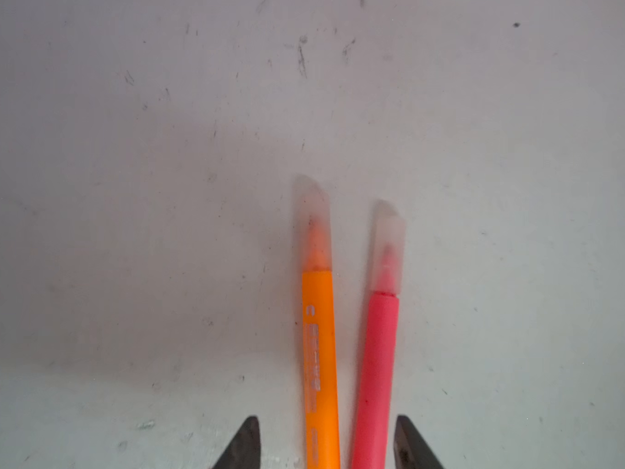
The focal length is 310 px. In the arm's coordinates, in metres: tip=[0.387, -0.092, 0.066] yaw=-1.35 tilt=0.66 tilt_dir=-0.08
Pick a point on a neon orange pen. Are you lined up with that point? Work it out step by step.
Neon orange pen: pixel (319, 339)
Going straight down, the gripper lands at: (304, 396)
Error right in the picture: about 0.006 m
Error up in the picture: about 0.024 m
Picture right, in the arm's axes = (cos(yaw), sin(yaw)) = (cos(-1.35), sin(-1.35)) = (0.219, -0.976)
Picture up, in the arm's axes = (-sin(yaw), cos(yaw)) = (0.976, 0.219)
Move = error right * picture right + error up * picture up = 0.006 * (0.219, -0.976) + 0.024 * (0.976, 0.219) = (0.025, -0.001) m
Target = tip + move = (0.387, -0.092) + (0.025, -0.001) = (0.412, -0.093) m
Distance to move = sqrt(0.025^2 + (-0.001)^2) = 0.025 m
Lined up (within 0.02 m)? 0.025 >= 0.02, so no
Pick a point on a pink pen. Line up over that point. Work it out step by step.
Pink pen: pixel (377, 368)
Going straight down, the gripper lands at: (304, 396)
Error right in the picture: about 0.035 m
Error up in the picture: about 0.011 m
Picture right, in the arm's axes = (cos(yaw), sin(yaw)) = (cos(-1.35), sin(-1.35)) = (0.219, -0.976)
Picture up, in the arm's axes = (-sin(yaw), cos(yaw)) = (0.976, 0.219)
Move = error right * picture right + error up * picture up = 0.035 * (0.219, -0.976) + 0.011 * (0.976, 0.219) = (0.018, -0.032) m
Target = tip + move = (0.387, -0.092) + (0.018, -0.032) = (0.405, -0.124) m
Distance to move = sqrt(0.018^2 + (-0.032)^2) = 0.037 m
Already lined up (within 0.02 m)? 0.037 >= 0.02, so no
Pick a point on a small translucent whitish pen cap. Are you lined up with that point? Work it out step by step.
Small translucent whitish pen cap: pixel (386, 273)
Going straight down, the gripper lands at: (304, 396)
Error right in the picture: about 0.042 m
Error up in the picture: about 0.054 m
Picture right, in the arm's axes = (cos(yaw), sin(yaw)) = (cos(-1.35), sin(-1.35)) = (0.219, -0.976)
Picture up, in the arm's axes = (-sin(yaw), cos(yaw)) = (0.976, 0.219)
Move = error right * picture right + error up * picture up = 0.042 * (0.219, -0.976) + 0.054 * (0.976, 0.219) = (0.062, -0.029) m
Target = tip + move = (0.387, -0.092) + (0.062, -0.029) = (0.449, -0.121) m
Distance to move = sqrt(0.062^2 + (-0.029)^2) = 0.068 m
Lined up (within 0.02 m)? 0.068 >= 0.02, so no
